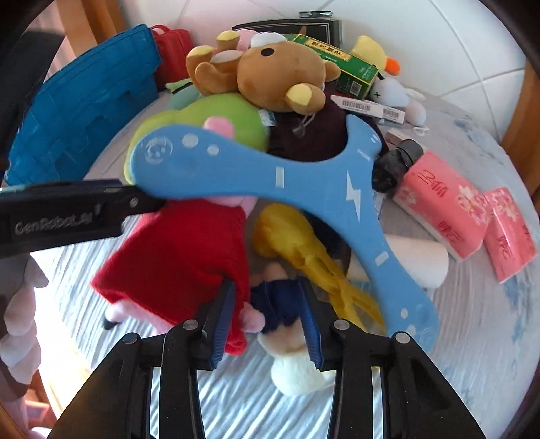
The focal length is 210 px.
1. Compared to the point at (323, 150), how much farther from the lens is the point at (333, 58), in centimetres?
Approximately 3.4 centimetres
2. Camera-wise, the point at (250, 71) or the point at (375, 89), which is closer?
The point at (250, 71)
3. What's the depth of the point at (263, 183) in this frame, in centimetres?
Approximately 12.5 centimetres
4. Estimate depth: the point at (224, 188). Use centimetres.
Approximately 11.7 centimetres
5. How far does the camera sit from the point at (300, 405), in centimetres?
Approximately 13.1 centimetres
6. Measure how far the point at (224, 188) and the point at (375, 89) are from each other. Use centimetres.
Approximately 33.3 centimetres
